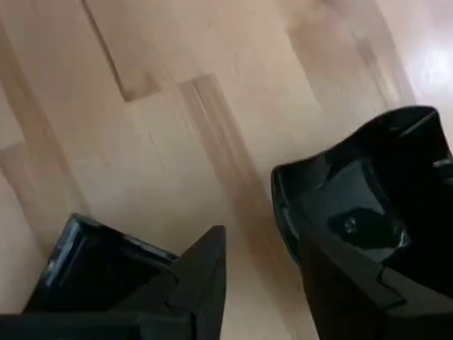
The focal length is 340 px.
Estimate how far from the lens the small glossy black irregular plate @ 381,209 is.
0.159 m
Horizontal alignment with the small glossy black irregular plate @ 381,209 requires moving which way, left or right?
right
